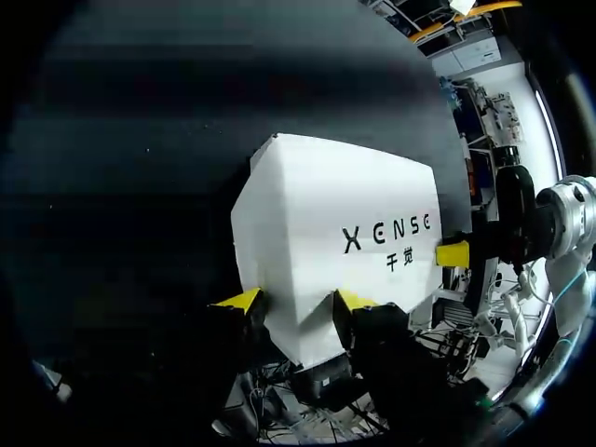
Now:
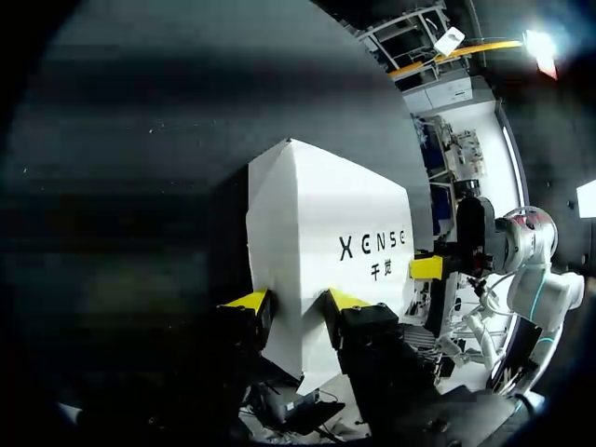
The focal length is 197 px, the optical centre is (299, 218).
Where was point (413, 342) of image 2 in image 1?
[453, 318]
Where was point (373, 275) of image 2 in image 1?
[390, 265]
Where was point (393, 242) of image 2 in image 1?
[415, 228]
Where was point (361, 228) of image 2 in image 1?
[372, 217]
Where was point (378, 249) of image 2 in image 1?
[395, 237]
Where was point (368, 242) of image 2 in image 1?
[381, 231]
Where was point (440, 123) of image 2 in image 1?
[473, 86]
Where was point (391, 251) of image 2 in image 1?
[412, 238]
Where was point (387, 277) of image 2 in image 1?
[408, 266]
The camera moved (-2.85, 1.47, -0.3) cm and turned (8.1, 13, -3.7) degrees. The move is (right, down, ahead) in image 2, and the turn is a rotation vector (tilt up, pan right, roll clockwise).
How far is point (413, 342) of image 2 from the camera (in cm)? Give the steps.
Same point in image 1: (453, 318)
Lens distortion: too large to triangulate
Depth by eye ≈ 137.2 cm
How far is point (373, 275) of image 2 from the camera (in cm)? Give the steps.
Same point in image 1: (390, 265)
Lens distortion: too large to triangulate
Depth by eye ≈ 14.8 cm
